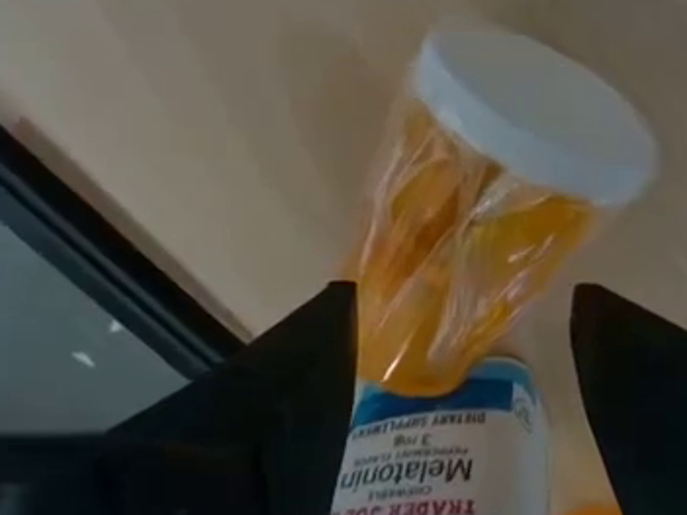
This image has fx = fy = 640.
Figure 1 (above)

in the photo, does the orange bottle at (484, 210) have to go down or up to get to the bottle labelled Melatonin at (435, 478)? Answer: down
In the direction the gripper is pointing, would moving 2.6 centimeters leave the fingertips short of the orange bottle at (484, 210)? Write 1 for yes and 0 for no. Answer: 0
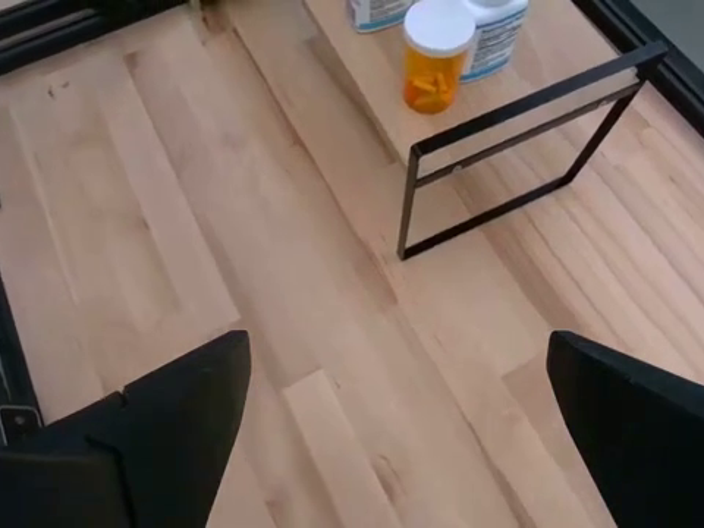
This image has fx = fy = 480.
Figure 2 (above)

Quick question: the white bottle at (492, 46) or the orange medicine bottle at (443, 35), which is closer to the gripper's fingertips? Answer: orange medicine bottle
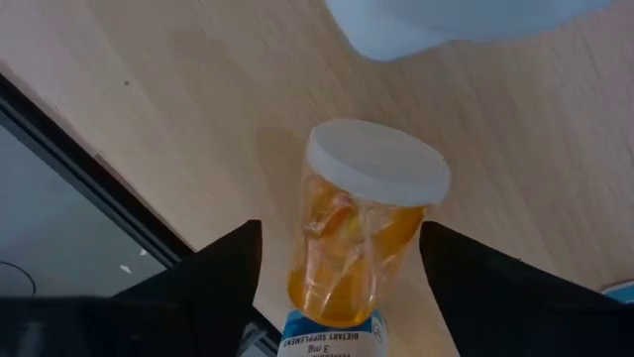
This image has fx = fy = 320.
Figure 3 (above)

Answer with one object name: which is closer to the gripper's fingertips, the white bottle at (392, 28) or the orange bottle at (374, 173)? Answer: orange bottle
